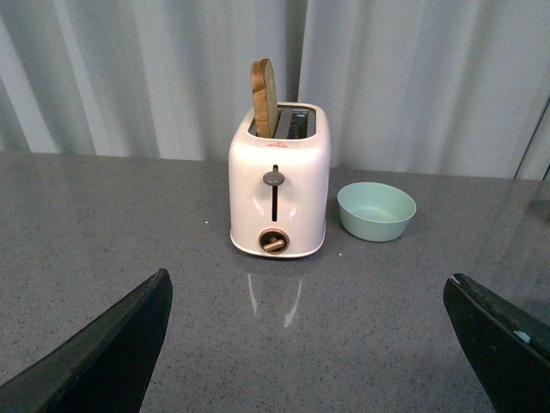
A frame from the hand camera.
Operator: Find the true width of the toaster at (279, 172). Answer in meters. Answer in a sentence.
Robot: The width of the toaster at (279, 172) is 0.122 m.
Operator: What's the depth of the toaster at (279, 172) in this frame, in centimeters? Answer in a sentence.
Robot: In this image, the depth of the toaster at (279, 172) is roughly 39.1 cm.
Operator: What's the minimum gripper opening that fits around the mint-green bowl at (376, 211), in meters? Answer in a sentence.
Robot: A gripper closing on the mint-green bowl at (376, 211) needs an opening of about 0.115 m.
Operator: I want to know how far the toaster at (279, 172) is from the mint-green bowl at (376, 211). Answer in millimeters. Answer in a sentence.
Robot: The toaster at (279, 172) and the mint-green bowl at (376, 211) sit about 256 mm from each other.
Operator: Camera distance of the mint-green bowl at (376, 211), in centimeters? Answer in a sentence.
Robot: Relative to the camera, the mint-green bowl at (376, 211) sits at a depth of 58.0 cm.
